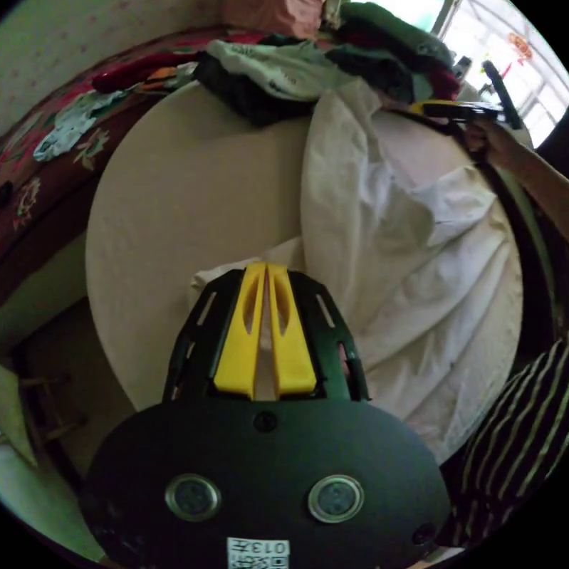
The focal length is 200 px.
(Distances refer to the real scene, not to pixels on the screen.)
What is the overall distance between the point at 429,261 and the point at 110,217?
1.295 feet

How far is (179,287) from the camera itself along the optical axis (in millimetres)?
174

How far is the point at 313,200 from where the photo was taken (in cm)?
21.8

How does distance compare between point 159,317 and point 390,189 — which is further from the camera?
point 390,189

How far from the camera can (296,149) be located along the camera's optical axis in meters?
0.235

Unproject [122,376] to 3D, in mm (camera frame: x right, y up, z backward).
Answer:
(-154, -94, -143)

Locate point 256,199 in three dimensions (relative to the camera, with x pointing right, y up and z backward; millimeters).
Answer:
(-30, 94, -207)

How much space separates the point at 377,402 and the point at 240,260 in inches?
7.92

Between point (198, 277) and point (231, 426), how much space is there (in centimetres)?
13.7

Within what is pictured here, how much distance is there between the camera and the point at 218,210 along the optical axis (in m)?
0.198

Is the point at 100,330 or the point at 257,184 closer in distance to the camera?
the point at 100,330

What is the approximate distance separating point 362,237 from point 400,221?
0.240 ft

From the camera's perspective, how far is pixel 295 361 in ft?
0.232

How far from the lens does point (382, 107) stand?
31.1 centimetres

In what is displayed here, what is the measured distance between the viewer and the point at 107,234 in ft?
0.559

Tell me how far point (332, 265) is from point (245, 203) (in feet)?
0.377

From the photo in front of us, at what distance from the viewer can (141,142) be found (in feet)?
0.679

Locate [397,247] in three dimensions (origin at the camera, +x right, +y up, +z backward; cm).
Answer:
(13.9, 4.2, -22.0)

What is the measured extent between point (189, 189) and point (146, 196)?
5.6 centimetres

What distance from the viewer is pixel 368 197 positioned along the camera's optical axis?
23.7 cm
